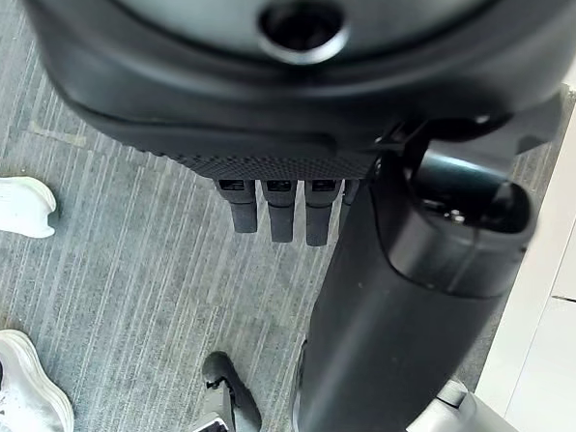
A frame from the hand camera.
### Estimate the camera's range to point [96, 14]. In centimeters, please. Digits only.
4.5

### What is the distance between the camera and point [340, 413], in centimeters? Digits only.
8.3

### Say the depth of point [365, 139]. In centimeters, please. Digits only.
6.2

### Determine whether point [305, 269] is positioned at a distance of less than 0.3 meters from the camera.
No.

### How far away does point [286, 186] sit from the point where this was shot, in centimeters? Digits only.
12.5

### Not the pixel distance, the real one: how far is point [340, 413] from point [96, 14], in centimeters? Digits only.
10.5

